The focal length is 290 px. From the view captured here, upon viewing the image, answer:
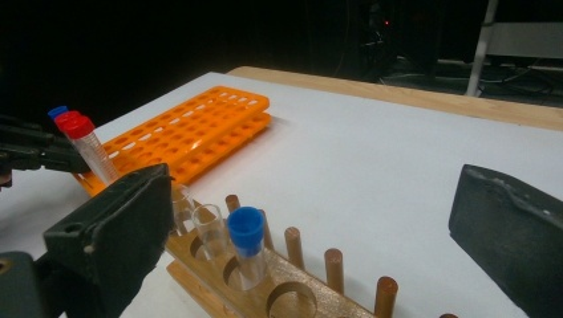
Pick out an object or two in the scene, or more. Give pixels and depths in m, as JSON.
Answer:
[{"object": "wooden rack", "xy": [266, 292], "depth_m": 0.137}]

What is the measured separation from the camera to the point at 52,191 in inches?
15.30

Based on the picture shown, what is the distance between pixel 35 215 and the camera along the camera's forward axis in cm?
35.2

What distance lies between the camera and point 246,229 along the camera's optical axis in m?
0.13

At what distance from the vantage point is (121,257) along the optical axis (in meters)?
0.07

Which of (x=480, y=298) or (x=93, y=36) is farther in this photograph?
(x=93, y=36)

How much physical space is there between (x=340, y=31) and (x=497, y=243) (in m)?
1.58

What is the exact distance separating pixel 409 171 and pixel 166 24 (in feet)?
3.97

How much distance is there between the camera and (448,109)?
0.43m

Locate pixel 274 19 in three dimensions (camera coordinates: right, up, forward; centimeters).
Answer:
(-3.3, 75.9, 154.7)

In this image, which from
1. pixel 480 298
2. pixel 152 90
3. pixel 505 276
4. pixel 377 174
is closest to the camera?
pixel 505 276

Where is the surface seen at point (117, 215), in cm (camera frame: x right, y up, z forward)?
(-3.6, -1.2, 6.3)

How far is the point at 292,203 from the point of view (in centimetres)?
29.9

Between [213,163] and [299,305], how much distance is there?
0.27 meters

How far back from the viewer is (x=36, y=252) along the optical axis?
302 mm

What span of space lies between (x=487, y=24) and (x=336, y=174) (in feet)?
4.87

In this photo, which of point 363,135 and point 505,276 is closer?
point 505,276

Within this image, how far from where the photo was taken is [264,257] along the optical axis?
0.464ft
